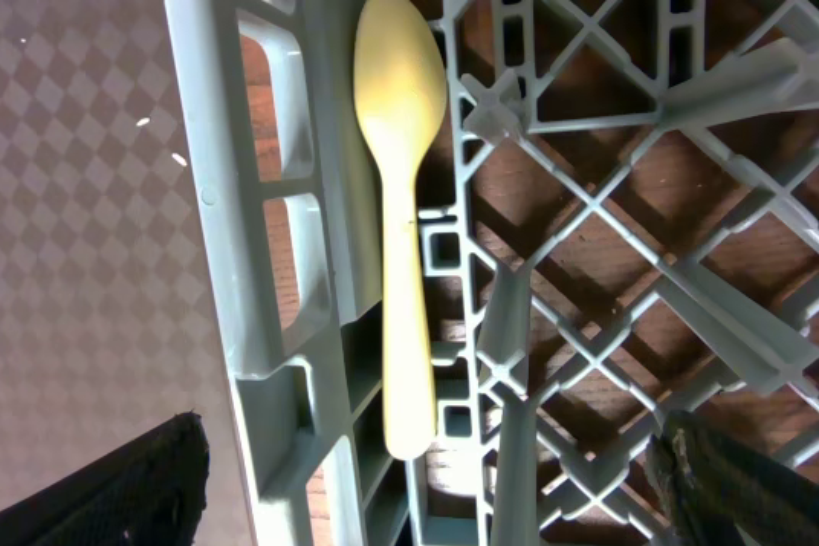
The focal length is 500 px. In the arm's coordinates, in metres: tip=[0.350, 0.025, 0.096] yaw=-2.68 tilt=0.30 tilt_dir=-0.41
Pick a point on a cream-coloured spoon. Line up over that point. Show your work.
Cream-coloured spoon: at (399, 71)
Spot straight below the gripper: (472, 323)
Offset right in the picture ≈ -0.021 m
Offset up in the picture ≈ 0.083 m
Picture right, in the arm's axes = (cos(yaw), sin(yaw)) = (cos(-2.68), sin(-2.68)) = (-0.895, -0.445)
Picture up, in the arm's axes = (-sin(yaw), cos(yaw)) = (0.445, -0.895)
Move = offset right · picture right + offset up · picture up = -0.021 · (-0.895, -0.445) + 0.083 · (0.445, -0.895) = (0.056, -0.065) m
New position = tip + move = (0.350, 0.025) + (0.056, -0.065) = (0.406, -0.040) m
Length of the move = √(0.056² + (-0.065)²) = 0.086 m
Lined up already (within 0.02 m)? 0.086 ≥ 0.02, so no
